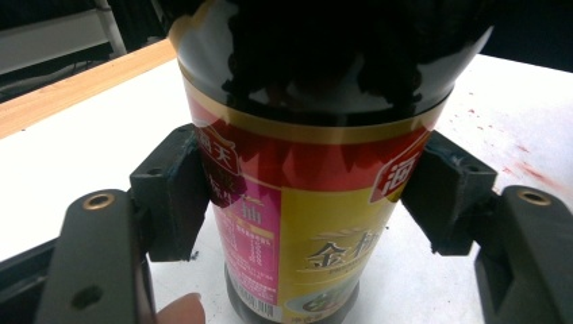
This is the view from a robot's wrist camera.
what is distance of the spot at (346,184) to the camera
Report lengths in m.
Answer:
Close to 0.07 m.
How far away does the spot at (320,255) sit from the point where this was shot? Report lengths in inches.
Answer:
Somewhere near 3 in.
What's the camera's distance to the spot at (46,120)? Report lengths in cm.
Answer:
Estimated at 27 cm.
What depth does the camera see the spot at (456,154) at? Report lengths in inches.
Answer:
Somewhere near 3 in.
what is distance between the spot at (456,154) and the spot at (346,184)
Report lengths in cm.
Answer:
4 cm
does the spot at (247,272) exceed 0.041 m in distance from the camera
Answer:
Yes.
